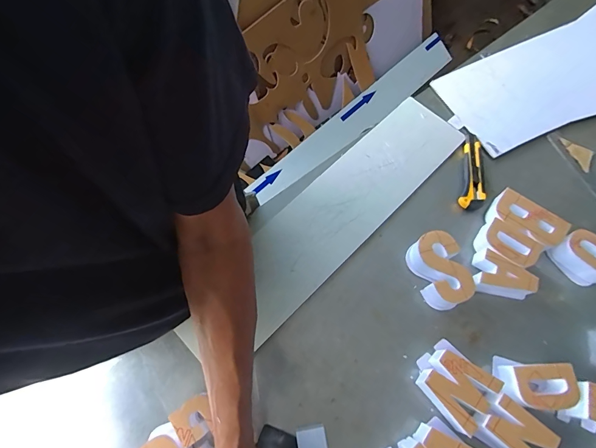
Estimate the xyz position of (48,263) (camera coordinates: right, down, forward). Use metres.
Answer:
(-0.163, 0.026, 0.232)

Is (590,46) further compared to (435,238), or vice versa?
(590,46)

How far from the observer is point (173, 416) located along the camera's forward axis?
0.455 metres

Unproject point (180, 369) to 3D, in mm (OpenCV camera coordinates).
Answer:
(-176, 217, 528)

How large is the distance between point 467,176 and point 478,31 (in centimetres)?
164.7

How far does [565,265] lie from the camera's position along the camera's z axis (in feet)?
1.911

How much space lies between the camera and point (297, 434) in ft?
1.597

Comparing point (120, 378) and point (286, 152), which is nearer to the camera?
point (120, 378)

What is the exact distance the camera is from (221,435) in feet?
1.179

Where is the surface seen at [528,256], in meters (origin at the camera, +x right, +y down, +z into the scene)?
(0.357, 0.050, 0.548)

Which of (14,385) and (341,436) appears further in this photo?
(341,436)

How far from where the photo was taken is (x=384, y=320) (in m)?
0.554

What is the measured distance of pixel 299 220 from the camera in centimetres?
61.8

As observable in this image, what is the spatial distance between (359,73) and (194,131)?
59.43 inches

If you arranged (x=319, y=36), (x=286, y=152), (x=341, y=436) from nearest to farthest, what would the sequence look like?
1. (x=341, y=436)
2. (x=319, y=36)
3. (x=286, y=152)

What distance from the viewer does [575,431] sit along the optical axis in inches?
19.85

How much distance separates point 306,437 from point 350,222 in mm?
329

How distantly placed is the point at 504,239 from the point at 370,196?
0.222 meters

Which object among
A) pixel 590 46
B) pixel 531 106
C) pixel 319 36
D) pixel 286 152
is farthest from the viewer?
pixel 286 152

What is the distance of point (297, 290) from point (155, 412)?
0.266m

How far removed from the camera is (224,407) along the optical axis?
1.164 feet

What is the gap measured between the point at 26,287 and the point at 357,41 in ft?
5.094

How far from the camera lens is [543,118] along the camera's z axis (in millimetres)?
682
